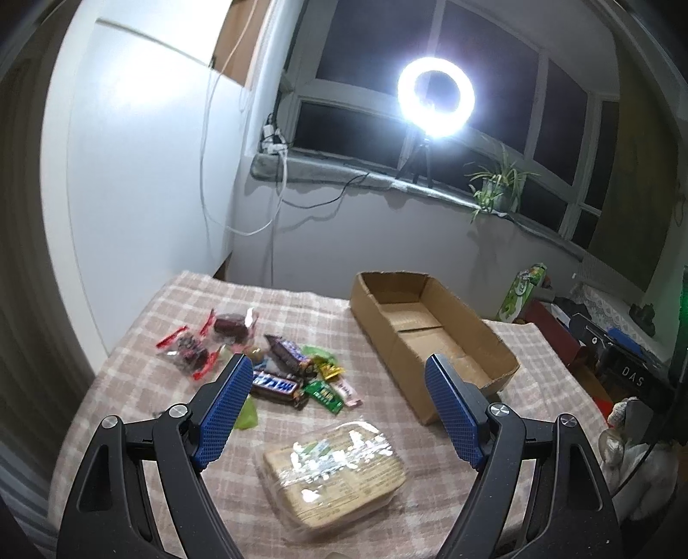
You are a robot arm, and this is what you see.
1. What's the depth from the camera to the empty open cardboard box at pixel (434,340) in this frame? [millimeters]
418
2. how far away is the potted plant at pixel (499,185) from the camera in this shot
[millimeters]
736
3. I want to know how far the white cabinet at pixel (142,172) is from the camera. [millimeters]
266
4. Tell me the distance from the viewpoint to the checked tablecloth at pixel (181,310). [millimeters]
349
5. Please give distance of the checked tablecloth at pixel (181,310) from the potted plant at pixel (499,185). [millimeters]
956
